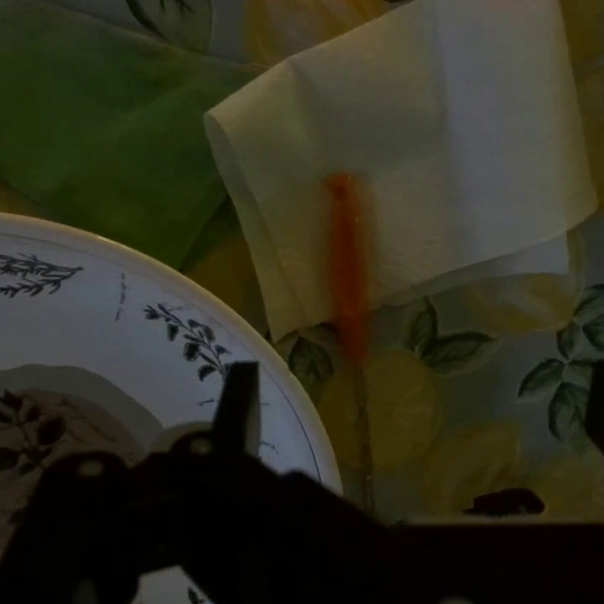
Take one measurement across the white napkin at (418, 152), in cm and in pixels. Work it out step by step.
True size ≈ 17.6 cm
Edges: (232, 197), (579, 115)
Size in the image = √((579 - 232)² + (197 - 115)²) = 357 px
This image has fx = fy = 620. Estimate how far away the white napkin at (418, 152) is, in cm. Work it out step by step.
Depth = focal length · true size / size in the image = 620 · 17.6 / 357 = 30.6 cm
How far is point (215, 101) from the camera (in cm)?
30.4
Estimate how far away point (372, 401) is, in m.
0.359
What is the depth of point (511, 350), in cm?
35.7
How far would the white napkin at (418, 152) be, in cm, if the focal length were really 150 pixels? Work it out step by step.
Depth = focal length · true size / size in the image = 150 · 17.6 / 357 = 7.4 cm
